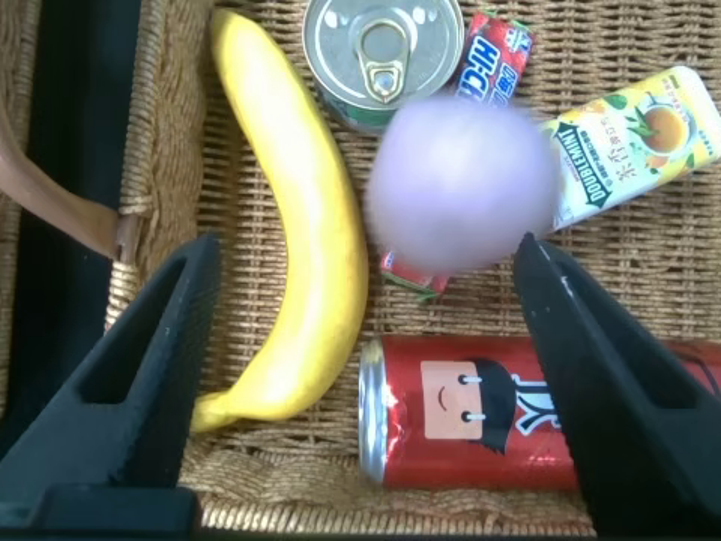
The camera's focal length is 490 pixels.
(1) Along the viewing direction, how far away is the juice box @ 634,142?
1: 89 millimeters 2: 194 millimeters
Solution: 2
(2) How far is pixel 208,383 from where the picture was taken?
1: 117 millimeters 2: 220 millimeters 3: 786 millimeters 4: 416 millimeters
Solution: 2
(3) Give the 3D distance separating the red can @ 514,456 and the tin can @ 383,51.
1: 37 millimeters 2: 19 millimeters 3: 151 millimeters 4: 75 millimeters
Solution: 3
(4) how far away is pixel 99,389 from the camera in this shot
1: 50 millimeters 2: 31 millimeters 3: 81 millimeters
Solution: 3
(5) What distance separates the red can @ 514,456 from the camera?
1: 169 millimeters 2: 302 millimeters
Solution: 1
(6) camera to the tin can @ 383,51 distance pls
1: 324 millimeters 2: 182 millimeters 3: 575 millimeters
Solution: 2
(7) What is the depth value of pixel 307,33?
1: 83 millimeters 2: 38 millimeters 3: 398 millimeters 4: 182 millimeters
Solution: 4
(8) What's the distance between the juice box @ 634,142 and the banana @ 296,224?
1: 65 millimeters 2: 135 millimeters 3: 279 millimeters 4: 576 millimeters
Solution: 2
